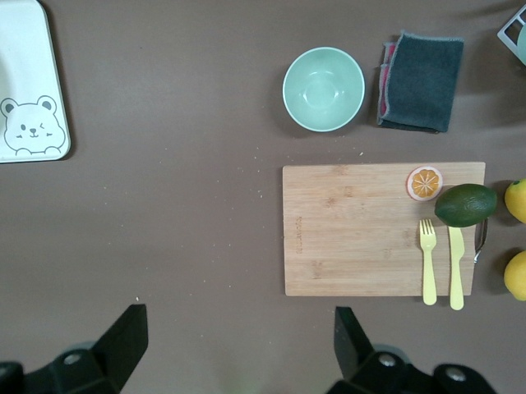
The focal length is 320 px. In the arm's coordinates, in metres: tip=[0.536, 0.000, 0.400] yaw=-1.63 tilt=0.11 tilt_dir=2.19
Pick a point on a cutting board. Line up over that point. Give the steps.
Cutting board: at (351, 217)
Spot straight below the gripper: (275, 190)
Error right in the picture ≈ 0.130 m
Error up in the picture ≈ -0.043 m
Picture right, in the arm's axes = (cos(yaw), sin(yaw)) = (cos(-1.63), sin(-1.63)) = (-0.059, -0.998)
Picture up, in the arm's axes = (-sin(yaw), cos(yaw)) = (0.998, -0.059)
Move = error right * picture right + error up * picture up = 0.130 * (-0.059, -0.998) + (-0.043) * (0.998, -0.059) = (-0.051, -0.127) m
New position = tip + move = (0.536, 0.000) + (-0.051, -0.127) = (0.485, -0.127) m
Length of the move = sqrt((-0.051)^2 + (-0.127)^2) = 0.137 m
Lined up before moving (within 0.02 m)? 0.137 >= 0.02, so no
